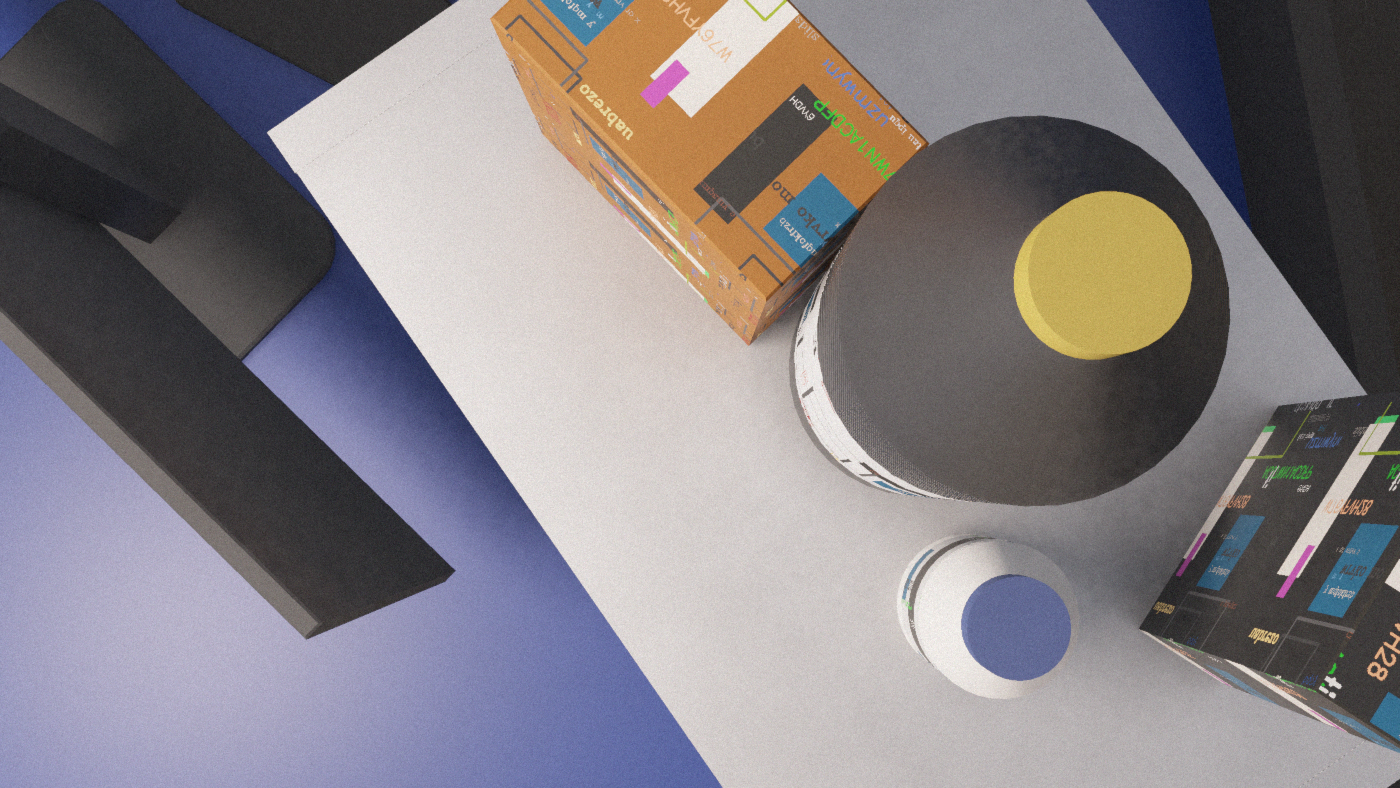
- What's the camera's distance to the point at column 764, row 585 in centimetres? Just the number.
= 65.6
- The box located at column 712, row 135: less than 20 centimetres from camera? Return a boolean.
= False
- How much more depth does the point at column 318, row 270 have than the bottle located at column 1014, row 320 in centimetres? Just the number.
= 71.3
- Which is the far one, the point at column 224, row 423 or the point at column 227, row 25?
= point at column 227, row 25
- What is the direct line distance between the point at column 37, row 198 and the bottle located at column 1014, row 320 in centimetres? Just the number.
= 65.7
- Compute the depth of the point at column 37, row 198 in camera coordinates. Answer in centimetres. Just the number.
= 90.3
